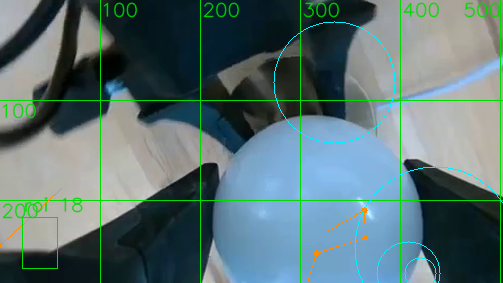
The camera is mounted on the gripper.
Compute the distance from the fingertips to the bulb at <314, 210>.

26mm, roughly.

